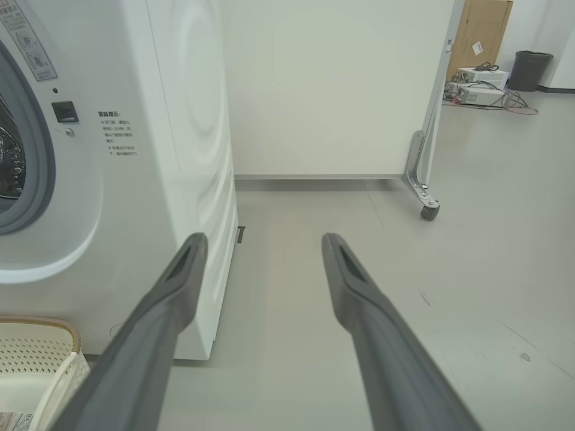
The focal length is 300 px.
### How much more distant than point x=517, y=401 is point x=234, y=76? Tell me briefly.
From the camera, point x=234, y=76 is more distant than point x=517, y=401 by 38.9 cm.

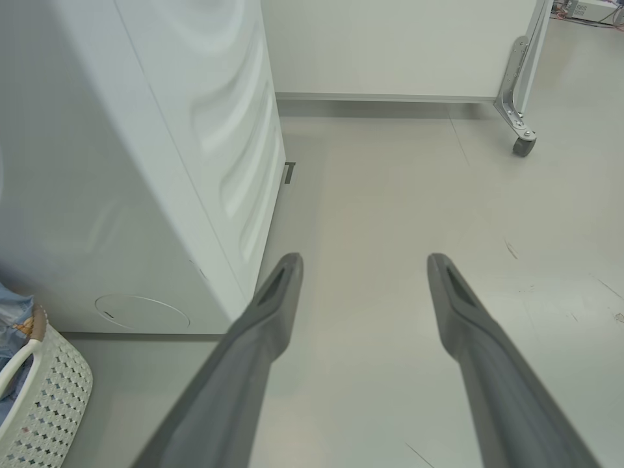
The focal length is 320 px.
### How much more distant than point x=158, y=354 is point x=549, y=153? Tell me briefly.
From the camera, point x=549, y=153 is more distant than point x=158, y=354 by 29.8 cm.

